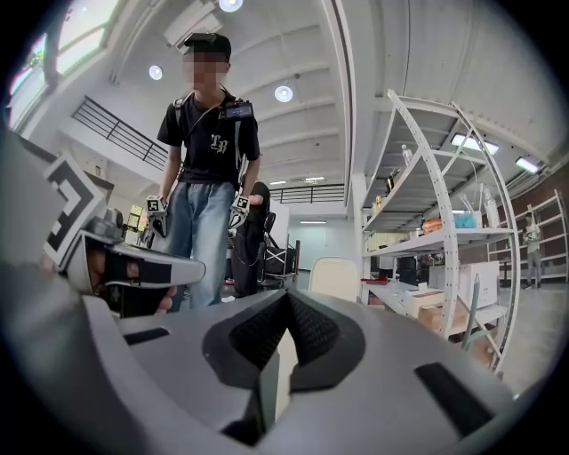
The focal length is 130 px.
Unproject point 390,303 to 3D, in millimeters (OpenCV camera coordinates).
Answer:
(764, 572, 743)

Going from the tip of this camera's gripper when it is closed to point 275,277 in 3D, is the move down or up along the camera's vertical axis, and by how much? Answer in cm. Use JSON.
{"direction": "down", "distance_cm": 94.3}

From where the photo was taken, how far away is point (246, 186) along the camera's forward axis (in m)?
0.77

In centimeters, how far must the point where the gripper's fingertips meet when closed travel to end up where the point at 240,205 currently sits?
64.9

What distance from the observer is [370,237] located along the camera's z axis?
147.2cm

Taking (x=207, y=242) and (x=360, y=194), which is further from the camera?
(x=360, y=194)

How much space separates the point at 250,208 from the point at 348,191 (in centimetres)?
295.9

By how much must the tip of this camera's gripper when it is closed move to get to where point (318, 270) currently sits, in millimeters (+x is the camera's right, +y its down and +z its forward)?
(145, 137, 426)

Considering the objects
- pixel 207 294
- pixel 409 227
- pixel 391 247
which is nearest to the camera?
pixel 207 294

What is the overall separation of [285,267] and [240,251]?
4.887ft

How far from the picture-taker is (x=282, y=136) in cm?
522.3

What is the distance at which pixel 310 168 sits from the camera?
675.9cm

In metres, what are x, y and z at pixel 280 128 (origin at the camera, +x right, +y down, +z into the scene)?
(-0.205, -3.997, 4.856)

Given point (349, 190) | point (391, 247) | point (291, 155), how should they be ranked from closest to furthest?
point (391, 247) < point (349, 190) < point (291, 155)

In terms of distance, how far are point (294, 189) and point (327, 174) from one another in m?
2.32

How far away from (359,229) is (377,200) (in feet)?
2.99

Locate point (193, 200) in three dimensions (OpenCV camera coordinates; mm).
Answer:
(-489, -130, 626)

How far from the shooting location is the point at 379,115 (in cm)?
131.3

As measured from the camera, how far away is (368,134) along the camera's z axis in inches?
58.00

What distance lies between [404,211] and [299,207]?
4.14 meters

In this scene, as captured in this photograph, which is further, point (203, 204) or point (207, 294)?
point (203, 204)

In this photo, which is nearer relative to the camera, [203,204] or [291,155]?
[203,204]

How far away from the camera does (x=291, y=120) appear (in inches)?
175.73

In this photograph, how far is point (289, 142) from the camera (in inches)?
214.23

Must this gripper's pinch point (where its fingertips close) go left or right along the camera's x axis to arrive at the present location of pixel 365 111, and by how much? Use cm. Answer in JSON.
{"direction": "right", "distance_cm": 96.2}

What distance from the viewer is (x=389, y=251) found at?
0.91 meters

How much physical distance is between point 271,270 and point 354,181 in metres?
2.41
